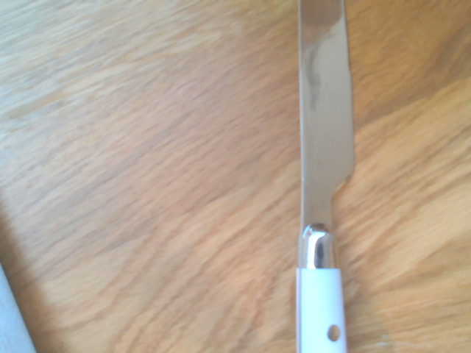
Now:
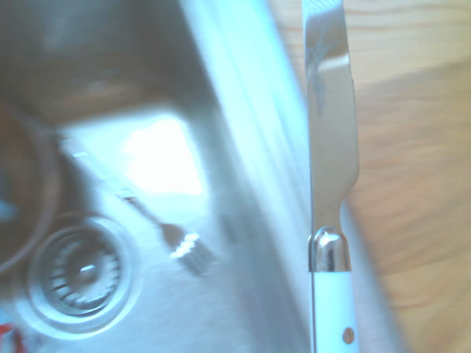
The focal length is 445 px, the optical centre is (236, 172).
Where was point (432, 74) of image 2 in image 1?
out of view
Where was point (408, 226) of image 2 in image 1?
[89, 193]
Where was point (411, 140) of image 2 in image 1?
[78, 63]
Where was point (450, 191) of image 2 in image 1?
[145, 129]
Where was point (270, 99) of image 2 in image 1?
out of view
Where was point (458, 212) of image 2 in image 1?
[160, 157]
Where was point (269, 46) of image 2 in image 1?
out of view
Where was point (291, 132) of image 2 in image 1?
out of view
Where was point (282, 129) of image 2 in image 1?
out of view
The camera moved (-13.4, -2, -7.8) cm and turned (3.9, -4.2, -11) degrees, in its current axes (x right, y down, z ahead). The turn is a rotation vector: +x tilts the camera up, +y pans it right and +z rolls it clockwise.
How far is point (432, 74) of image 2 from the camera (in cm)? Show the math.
Match in image 1: out of view, so can't triangulate
Depth by eye ≈ 25.4 cm
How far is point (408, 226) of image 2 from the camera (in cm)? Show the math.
Match in image 1: (89, 193)
Lens distortion: small
Without the rotation = (89, 193) rotated by (-3.9, 4.2, 11) degrees = (120, 198)
Disparity in x = 120 − 408 = -288 px
Pixels from centre = 120 − 236 = -116 px
Depth = (focal length × move right − pixels from centre × move ahead) ÷ disparity = (445 × (-13.4) − (-116) × (-7.8)) ÷ (-288) = (-5963 − 904.8) ÷ (-288) = -6867.8 ÷ (-288) = 23.8 cm
